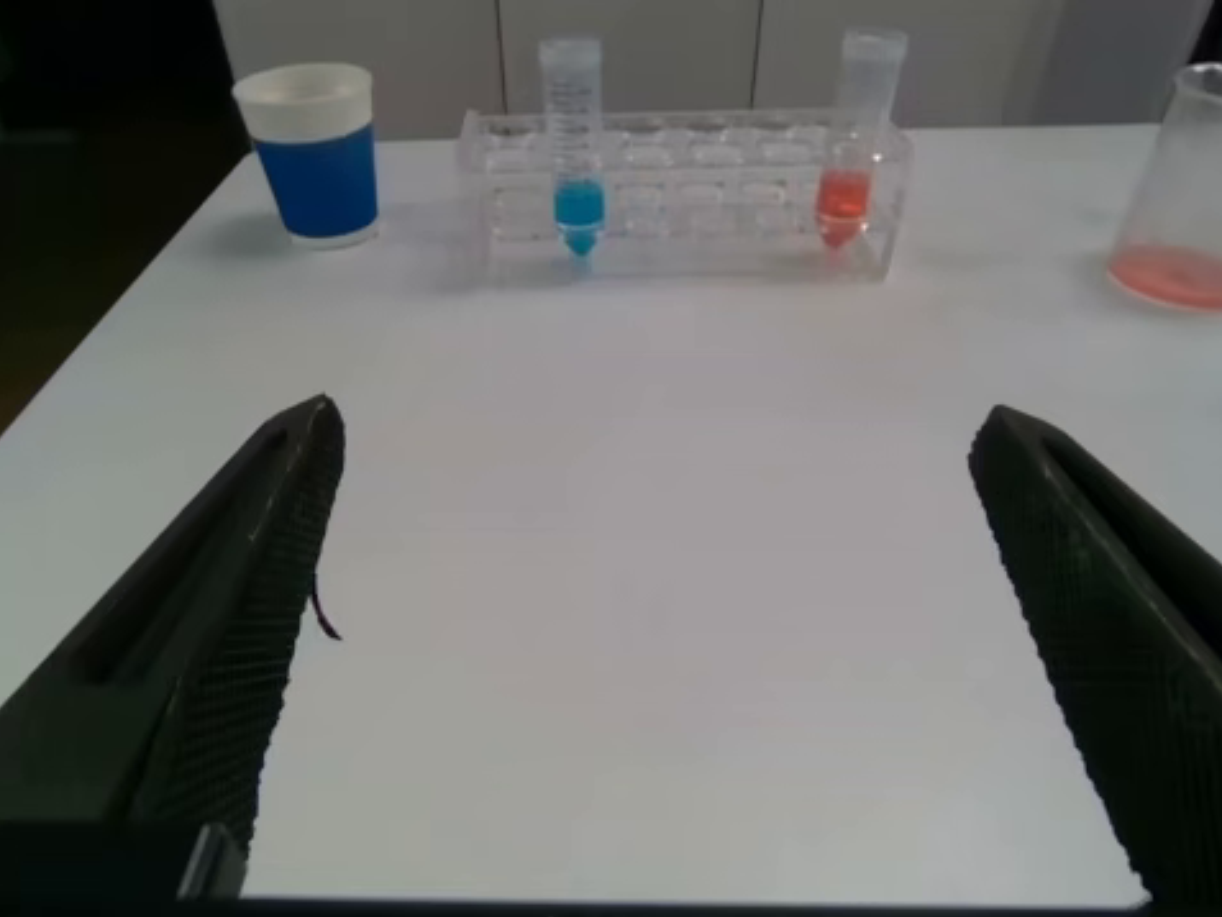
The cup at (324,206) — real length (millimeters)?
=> 109
